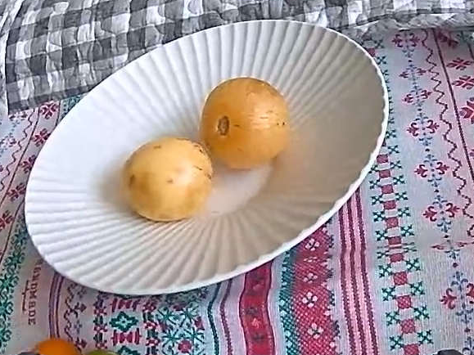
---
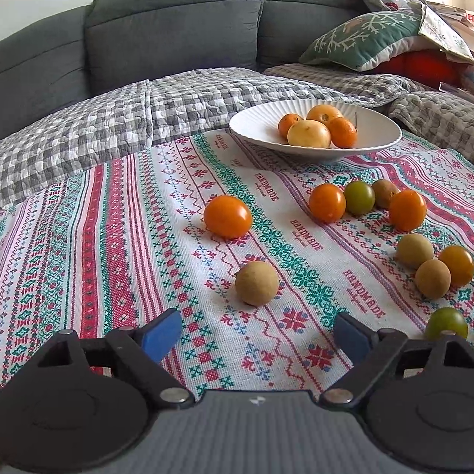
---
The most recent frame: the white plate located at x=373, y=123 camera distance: 33 centimetres.
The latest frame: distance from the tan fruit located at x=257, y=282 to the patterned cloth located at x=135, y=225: 13 centimetres.
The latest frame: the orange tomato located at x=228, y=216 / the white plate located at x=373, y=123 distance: 26 centimetres.
